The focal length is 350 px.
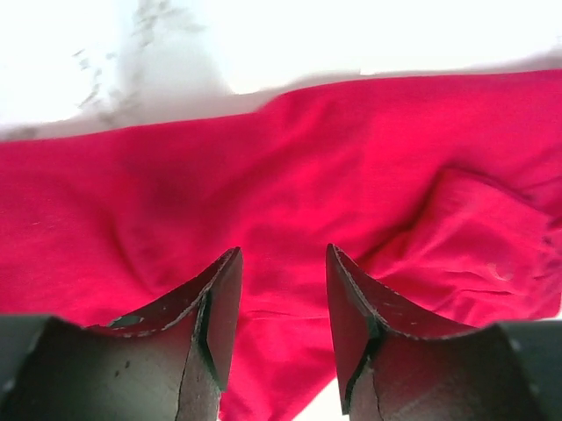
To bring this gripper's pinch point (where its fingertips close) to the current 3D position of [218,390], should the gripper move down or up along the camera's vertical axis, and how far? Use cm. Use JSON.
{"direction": "down", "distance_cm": 3.4}

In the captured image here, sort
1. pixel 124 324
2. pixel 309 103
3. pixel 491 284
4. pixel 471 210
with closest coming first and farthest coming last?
pixel 124 324, pixel 309 103, pixel 471 210, pixel 491 284

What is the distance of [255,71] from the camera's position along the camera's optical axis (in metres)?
0.130

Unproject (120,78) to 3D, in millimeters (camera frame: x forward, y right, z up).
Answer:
(116, -56, 45)

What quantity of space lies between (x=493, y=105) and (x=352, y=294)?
5.62 inches

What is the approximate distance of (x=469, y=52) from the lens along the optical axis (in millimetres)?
158

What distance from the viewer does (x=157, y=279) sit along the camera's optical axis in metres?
0.156

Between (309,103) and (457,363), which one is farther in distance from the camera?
(309,103)

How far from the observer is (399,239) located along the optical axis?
18.6cm

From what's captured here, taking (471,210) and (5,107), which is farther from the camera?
(471,210)

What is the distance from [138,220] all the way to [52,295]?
48 mm

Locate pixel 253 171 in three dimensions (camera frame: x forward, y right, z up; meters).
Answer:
(0.146, -0.014, 0.017)

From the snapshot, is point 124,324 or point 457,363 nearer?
point 457,363

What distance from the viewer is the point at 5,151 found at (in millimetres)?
113

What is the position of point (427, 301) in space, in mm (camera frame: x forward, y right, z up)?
(228, 94, -60)

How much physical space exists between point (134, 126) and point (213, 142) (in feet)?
0.096

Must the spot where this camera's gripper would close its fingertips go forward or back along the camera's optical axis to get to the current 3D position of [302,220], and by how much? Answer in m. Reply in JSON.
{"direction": "forward", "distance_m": 0.019}

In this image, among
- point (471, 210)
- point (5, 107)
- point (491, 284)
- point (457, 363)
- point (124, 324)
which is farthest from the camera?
point (491, 284)

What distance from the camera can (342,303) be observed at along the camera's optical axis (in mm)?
105

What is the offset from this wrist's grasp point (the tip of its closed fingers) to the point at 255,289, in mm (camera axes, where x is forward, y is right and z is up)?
(30, -14, -22)

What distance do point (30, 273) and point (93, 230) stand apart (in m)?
0.029

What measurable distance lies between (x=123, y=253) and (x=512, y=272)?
9.10 inches

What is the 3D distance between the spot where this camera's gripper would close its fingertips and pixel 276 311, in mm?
56

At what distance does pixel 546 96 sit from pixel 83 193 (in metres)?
0.231

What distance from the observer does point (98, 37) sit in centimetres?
10.8

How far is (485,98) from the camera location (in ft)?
0.558

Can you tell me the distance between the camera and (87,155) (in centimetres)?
12.1
